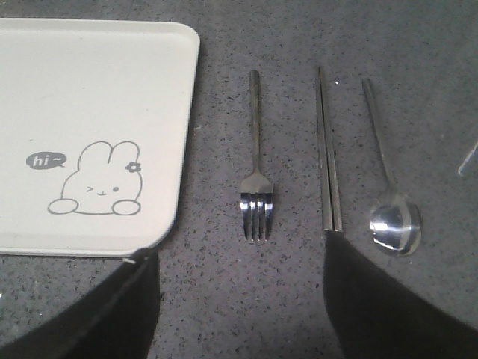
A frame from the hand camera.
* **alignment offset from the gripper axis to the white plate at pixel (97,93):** 14 centimeters left, 2 centimeters up.
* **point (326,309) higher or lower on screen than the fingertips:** Lower.
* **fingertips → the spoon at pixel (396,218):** 19 centimeters.
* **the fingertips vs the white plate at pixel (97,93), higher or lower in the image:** Lower.
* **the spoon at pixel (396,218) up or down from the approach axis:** Down.
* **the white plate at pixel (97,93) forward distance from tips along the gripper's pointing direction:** 25 centimeters.
